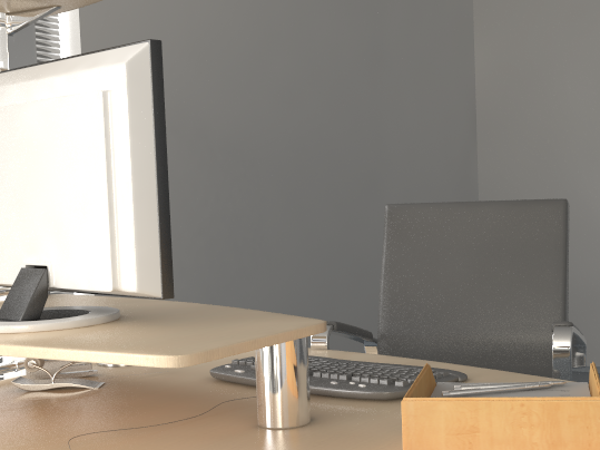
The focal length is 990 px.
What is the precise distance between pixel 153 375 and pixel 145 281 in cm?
57

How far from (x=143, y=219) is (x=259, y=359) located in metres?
0.27

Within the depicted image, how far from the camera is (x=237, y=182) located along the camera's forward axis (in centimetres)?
403

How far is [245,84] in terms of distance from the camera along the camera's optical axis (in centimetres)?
408

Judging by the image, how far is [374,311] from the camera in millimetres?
4893

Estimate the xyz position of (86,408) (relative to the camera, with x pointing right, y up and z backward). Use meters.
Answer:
(-0.36, -0.31, -1.70)

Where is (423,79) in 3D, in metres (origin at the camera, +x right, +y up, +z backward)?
(0.67, 0.79, -5.35)

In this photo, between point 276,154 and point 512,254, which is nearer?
point 512,254

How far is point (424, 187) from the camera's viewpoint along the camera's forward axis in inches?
211

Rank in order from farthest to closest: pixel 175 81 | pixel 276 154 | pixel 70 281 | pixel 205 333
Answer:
pixel 276 154, pixel 175 81, pixel 70 281, pixel 205 333

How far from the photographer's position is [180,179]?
375cm

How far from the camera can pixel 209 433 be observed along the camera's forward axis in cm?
147

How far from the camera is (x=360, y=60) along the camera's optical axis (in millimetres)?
4817

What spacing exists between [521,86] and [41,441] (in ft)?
15.5

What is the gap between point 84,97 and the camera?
150cm

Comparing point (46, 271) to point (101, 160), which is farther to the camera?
point (46, 271)

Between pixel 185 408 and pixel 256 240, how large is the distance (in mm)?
2479

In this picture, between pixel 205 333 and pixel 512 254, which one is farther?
pixel 512 254

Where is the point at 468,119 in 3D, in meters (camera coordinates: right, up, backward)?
(1.00, 0.63, -5.81)

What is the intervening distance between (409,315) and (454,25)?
352 centimetres

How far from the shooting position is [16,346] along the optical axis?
53.9 inches

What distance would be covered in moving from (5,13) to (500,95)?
4.16 m

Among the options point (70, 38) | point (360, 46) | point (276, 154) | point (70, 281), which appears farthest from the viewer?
point (360, 46)
